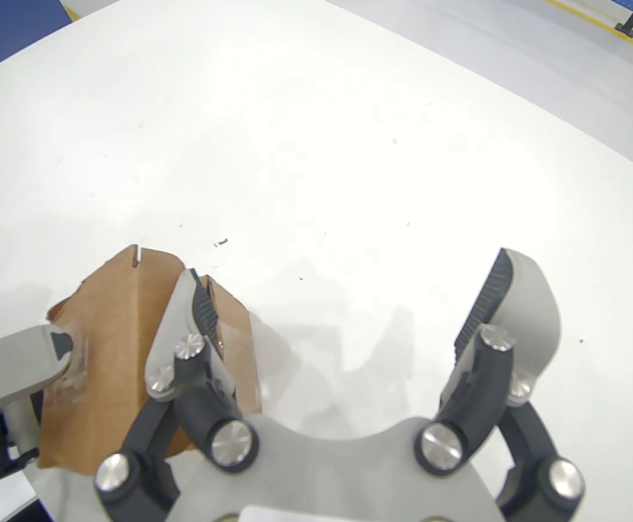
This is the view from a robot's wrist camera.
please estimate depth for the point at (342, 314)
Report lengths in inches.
9.0

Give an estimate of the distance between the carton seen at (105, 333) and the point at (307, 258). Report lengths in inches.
6.3

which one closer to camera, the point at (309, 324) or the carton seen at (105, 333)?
carton seen at (105, 333)

